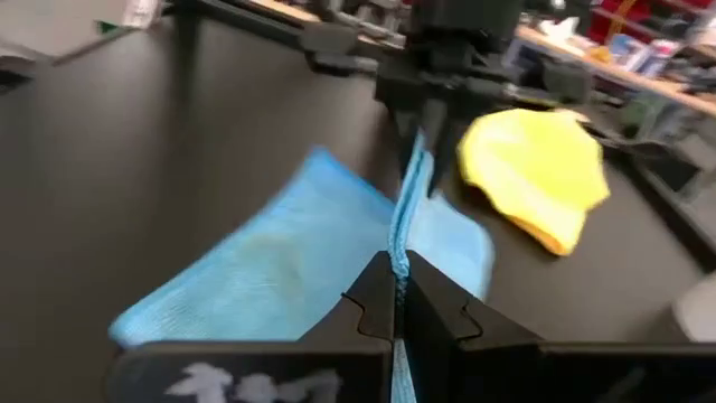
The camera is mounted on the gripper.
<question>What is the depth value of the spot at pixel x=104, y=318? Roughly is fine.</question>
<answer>~18 centimeters</answer>
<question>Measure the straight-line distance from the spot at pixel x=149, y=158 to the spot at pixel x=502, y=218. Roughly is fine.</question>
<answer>~32 centimeters</answer>
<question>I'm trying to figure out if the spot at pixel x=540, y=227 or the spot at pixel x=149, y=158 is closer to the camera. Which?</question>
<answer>the spot at pixel x=149, y=158</answer>
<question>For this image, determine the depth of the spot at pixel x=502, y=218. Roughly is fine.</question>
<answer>~36 centimeters</answer>
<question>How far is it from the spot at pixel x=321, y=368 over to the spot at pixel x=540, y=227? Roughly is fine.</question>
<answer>~36 centimeters</answer>
